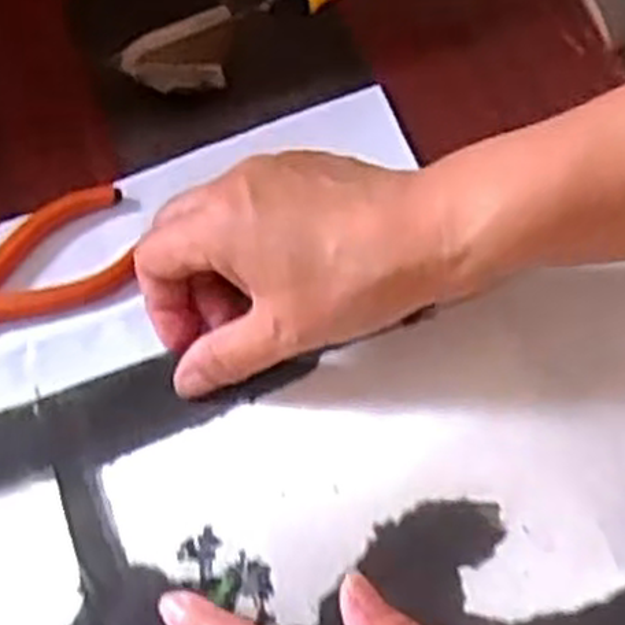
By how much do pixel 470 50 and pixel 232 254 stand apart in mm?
211

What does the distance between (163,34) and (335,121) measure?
8.6 centimetres

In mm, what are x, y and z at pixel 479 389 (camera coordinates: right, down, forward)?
(68, 32, 427)

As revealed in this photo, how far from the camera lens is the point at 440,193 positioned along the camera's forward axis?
0.38m

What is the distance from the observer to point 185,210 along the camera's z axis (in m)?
0.41

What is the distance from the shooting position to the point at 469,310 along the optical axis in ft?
1.42

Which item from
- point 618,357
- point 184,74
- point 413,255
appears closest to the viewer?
point 413,255

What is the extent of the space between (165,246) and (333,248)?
7.3 centimetres

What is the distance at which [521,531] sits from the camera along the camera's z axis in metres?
0.39

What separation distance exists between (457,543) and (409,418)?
0.05 meters

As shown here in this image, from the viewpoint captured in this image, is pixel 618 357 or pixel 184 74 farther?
pixel 184 74

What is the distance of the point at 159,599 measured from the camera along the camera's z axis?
37.0 cm

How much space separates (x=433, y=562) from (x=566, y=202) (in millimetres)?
140

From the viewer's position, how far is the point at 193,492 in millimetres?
396

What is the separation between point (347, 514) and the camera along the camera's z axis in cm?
39.1

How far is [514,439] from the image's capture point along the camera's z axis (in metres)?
0.41

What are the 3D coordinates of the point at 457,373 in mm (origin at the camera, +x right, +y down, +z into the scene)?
(59, 26, 428)

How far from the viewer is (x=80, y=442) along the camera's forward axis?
1.357 ft

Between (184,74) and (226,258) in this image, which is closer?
(226,258)

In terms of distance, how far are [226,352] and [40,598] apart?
4.72 inches

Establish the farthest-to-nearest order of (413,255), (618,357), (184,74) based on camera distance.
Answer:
(184,74)
(618,357)
(413,255)

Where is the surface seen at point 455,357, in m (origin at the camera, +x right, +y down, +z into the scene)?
(0.059, 0.019, 0.429)

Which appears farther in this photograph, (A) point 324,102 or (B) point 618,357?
(A) point 324,102
